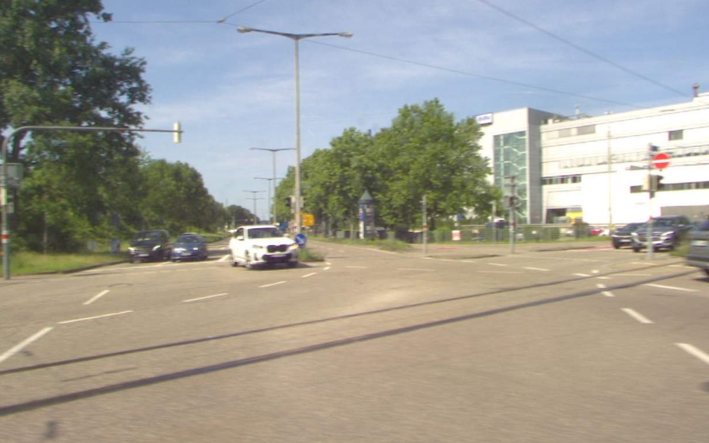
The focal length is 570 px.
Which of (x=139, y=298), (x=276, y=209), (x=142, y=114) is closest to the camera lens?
(x=139, y=298)

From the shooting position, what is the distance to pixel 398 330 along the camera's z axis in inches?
324

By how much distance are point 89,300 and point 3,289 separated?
5773 mm

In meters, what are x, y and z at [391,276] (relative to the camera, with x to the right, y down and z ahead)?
(1.07, 1.60, 17.34)

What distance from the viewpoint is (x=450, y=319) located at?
9.23m

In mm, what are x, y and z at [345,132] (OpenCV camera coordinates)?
(-1167, -10051, 67727)

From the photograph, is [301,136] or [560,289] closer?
[560,289]

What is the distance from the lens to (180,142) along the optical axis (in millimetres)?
24505

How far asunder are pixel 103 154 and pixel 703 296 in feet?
115

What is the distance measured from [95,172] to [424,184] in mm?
38468

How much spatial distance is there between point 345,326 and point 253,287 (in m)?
6.51

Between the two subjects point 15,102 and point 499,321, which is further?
point 15,102

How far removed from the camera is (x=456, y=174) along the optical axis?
63959 millimetres

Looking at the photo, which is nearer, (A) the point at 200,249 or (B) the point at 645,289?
(B) the point at 645,289

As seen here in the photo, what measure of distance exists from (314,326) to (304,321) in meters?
0.51

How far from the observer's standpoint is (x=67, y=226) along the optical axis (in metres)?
47.4

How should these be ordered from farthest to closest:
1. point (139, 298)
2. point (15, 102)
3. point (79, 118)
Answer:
point (79, 118)
point (15, 102)
point (139, 298)

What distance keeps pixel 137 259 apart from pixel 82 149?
7.51 metres

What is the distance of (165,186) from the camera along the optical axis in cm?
6150

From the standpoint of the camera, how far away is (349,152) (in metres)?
64.7

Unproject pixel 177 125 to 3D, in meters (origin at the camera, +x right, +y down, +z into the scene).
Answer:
(-7.79, -4.06, 24.60)

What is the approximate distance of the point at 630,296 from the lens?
11.9 meters

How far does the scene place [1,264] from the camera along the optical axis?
22423 millimetres
